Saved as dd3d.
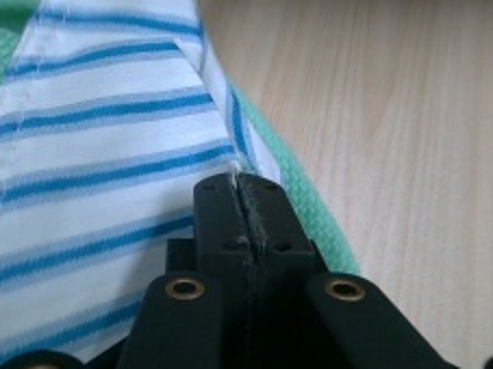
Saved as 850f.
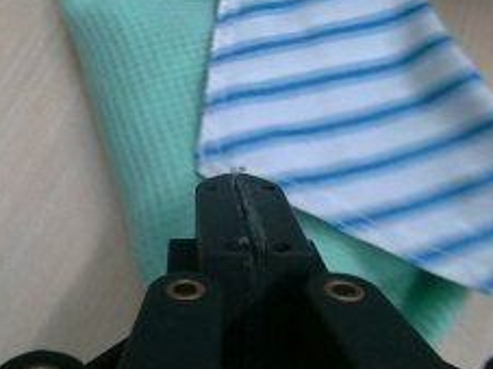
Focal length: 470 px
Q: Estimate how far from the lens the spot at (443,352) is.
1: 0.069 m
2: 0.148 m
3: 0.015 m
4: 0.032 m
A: 2
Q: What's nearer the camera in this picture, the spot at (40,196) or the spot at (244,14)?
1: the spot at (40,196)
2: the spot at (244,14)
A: 1
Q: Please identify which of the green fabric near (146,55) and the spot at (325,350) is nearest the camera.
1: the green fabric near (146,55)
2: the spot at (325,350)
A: 2
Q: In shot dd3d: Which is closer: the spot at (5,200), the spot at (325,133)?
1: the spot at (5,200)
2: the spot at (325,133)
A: 1
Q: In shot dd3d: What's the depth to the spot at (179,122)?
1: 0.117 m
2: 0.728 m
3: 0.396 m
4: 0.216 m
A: 1
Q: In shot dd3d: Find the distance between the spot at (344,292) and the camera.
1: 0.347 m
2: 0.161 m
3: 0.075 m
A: 3
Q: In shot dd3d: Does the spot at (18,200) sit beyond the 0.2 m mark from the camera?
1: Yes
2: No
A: 2
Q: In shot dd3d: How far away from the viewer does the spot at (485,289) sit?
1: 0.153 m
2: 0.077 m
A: 1
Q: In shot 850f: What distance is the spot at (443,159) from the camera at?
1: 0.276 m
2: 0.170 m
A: 2
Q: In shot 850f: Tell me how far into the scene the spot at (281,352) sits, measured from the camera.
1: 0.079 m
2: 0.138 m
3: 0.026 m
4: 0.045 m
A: 1
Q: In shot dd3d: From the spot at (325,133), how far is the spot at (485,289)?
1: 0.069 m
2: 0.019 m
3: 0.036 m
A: 1
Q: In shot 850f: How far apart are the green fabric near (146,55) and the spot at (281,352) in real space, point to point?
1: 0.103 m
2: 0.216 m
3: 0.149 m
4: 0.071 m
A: 1
